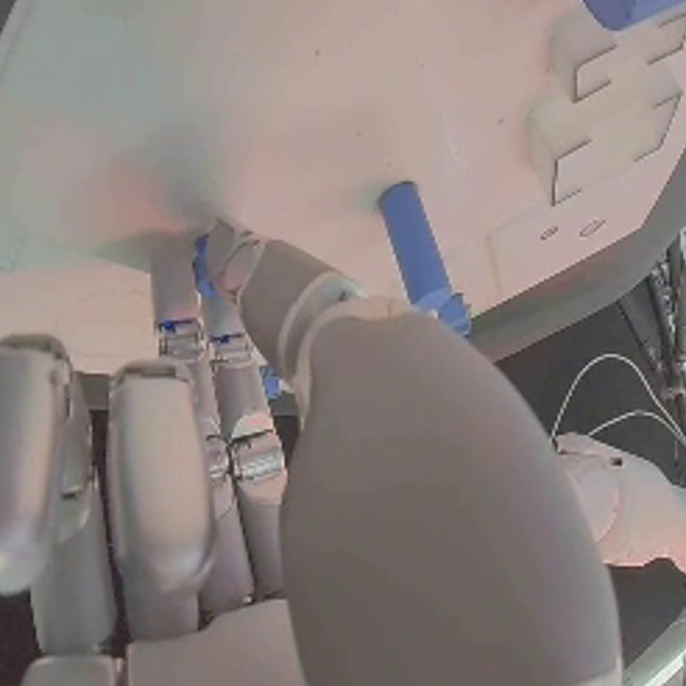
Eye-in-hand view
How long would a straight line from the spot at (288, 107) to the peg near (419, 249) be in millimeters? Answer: 58 mm
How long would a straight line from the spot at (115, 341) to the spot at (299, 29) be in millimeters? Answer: 165 mm
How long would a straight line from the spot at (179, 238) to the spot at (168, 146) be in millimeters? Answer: 36 mm
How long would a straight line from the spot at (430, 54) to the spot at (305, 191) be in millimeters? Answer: 60 mm
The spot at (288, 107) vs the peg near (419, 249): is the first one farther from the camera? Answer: nope
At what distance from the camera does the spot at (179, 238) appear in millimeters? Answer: 130 mm
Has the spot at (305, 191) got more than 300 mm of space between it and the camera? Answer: nope
